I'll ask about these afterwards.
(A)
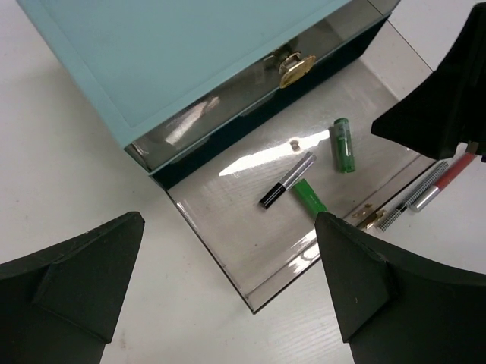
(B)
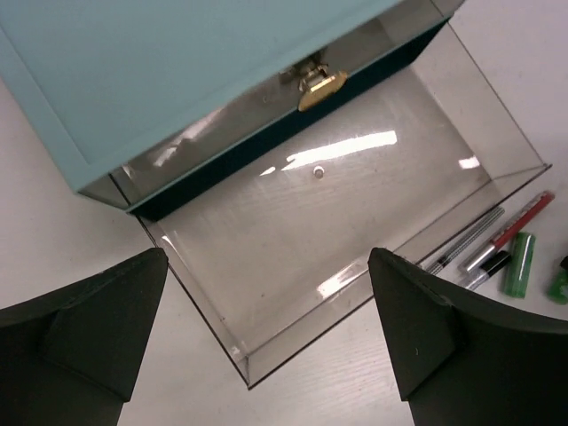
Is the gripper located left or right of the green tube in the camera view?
Left
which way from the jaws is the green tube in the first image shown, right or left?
Right
